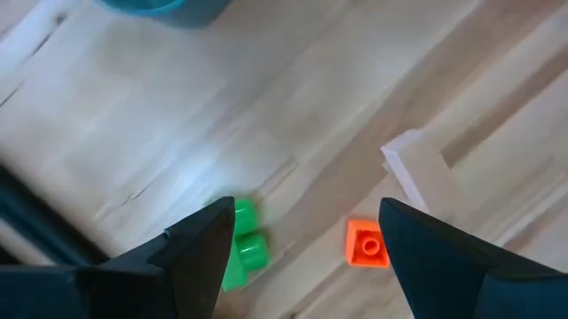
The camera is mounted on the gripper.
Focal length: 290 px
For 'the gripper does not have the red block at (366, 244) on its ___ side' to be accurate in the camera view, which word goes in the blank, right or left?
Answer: left
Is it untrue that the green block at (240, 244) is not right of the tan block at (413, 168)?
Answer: no
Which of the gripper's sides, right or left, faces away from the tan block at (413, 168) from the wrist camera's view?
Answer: left
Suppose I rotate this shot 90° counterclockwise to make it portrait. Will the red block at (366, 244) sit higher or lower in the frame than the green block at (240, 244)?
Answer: higher
